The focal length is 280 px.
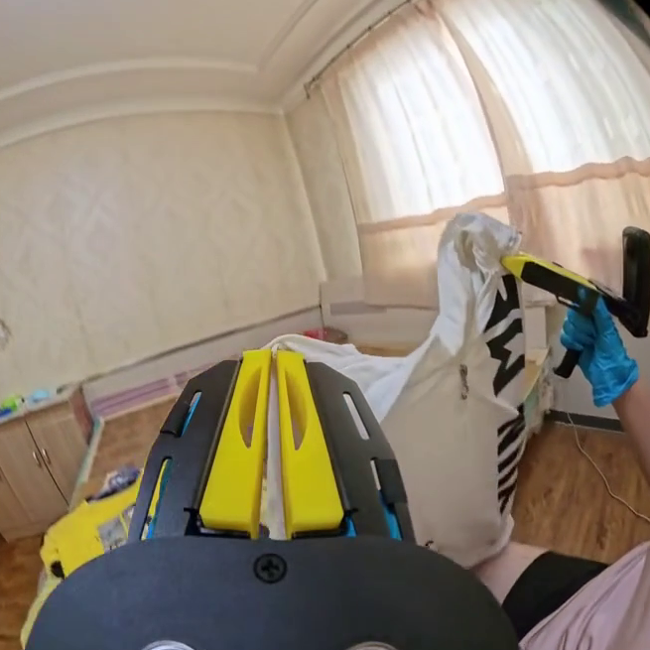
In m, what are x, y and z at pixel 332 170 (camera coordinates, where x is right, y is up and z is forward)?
(0.105, 1.393, 2.349)

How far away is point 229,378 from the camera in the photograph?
0.317ft

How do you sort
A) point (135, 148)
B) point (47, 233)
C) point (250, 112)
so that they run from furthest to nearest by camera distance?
point (250, 112)
point (135, 148)
point (47, 233)

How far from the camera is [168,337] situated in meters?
1.96

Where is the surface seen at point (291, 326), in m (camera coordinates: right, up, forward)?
(-0.307, -0.014, 2.554)

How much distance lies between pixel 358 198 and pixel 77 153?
2.36m

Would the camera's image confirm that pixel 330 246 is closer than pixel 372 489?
No

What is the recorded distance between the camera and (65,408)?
46.84 inches

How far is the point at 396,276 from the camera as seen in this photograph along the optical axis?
2091 millimetres

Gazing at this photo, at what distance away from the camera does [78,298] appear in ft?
5.05

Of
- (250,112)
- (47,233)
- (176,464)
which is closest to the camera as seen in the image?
(176,464)

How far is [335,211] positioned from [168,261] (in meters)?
1.52

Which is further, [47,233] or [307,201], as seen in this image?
[307,201]

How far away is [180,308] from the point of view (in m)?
2.01

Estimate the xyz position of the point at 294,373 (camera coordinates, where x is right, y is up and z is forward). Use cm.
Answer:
(-1.2, -1.8, 10.5)

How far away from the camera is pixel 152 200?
1846 mm

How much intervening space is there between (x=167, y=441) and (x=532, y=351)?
1.79m

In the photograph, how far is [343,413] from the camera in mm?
89

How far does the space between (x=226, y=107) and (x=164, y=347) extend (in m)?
2.36

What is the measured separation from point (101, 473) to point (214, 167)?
2.44m

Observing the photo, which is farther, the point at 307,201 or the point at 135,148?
the point at 307,201

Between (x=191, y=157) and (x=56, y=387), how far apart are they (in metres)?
2.19

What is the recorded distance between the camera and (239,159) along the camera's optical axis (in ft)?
7.50
